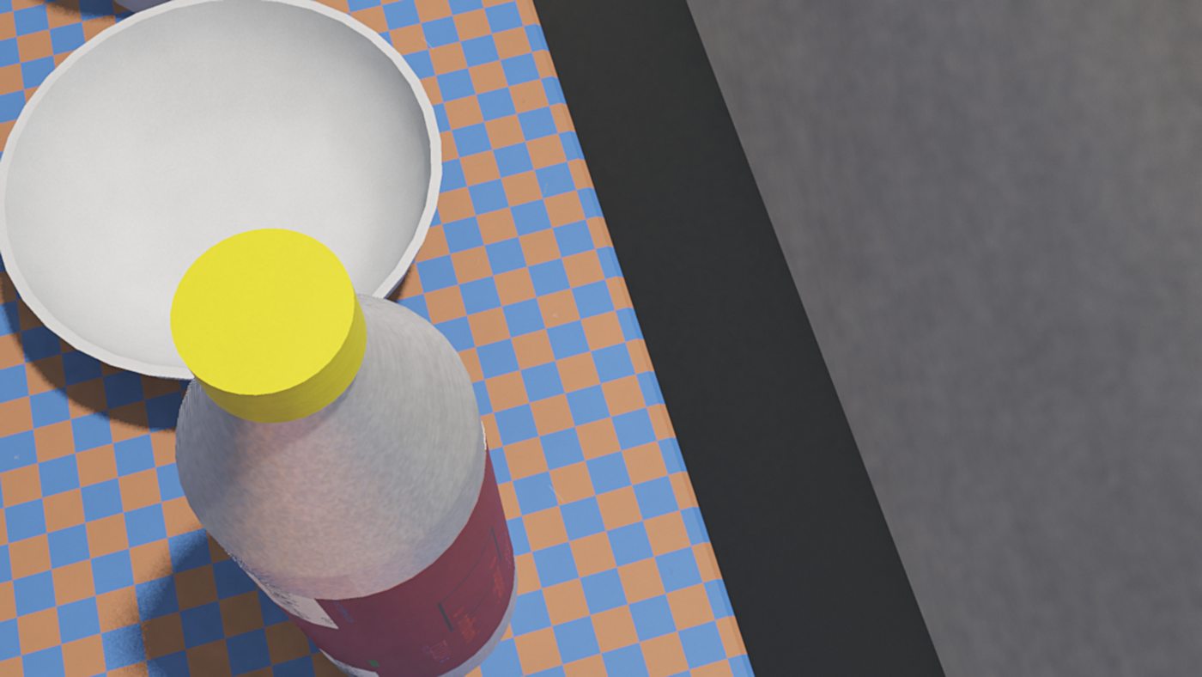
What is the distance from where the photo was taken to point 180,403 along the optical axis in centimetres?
41.9

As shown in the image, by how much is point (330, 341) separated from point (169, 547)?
0.203 meters

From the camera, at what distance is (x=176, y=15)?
17.02 inches

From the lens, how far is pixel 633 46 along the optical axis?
1.197 m

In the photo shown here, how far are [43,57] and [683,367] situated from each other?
26.24 inches

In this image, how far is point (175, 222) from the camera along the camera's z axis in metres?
0.439

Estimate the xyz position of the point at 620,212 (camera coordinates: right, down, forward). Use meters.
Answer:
(0.016, -0.102, 1.131)

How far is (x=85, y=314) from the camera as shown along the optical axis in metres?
0.407

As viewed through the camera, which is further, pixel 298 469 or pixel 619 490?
pixel 619 490

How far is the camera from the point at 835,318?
101.6 centimetres

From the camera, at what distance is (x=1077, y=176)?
59.4 cm

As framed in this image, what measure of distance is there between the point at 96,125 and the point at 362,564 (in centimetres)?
23.0

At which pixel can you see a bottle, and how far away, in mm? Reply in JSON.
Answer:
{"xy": [341, 459], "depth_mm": 248}

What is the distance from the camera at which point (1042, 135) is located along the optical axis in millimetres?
615

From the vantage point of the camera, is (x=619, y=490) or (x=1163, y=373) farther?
(x=1163, y=373)

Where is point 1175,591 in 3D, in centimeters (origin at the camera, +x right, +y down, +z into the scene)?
(25.0, 11.0, 60.4)

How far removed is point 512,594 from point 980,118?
0.402 meters

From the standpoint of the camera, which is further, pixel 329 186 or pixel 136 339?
pixel 329 186
